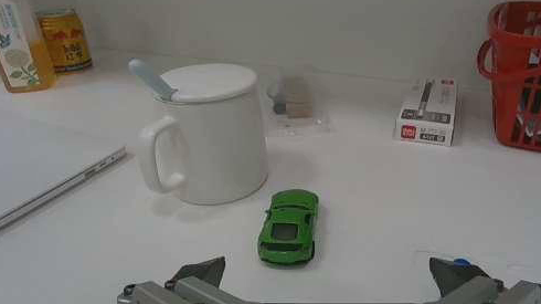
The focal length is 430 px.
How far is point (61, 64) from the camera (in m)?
0.66
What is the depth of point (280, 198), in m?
0.33
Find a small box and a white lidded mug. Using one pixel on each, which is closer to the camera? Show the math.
Small box: at (427, 109), depth ≈ 46.9 cm
White lidded mug: at (208, 134), depth ≈ 33.0 cm
Compare the depths: 33.0 < 46.9
Answer: white lidded mug
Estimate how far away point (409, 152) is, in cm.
43.4
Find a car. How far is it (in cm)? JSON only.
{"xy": [290, 224], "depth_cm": 30.0}
